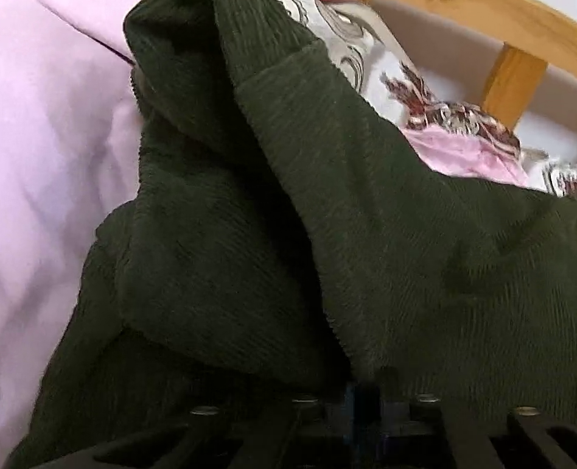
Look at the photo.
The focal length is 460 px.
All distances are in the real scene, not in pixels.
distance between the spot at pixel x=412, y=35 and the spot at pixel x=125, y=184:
13.6in
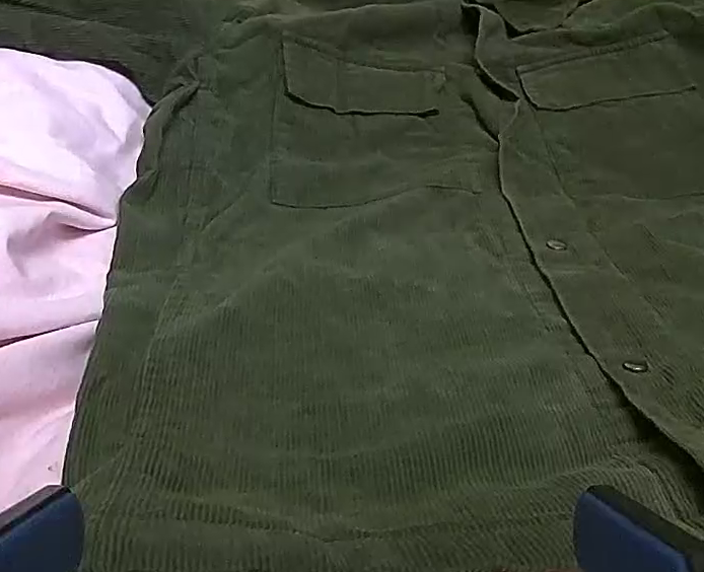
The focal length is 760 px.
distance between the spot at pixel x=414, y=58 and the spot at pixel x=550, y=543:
19.1in
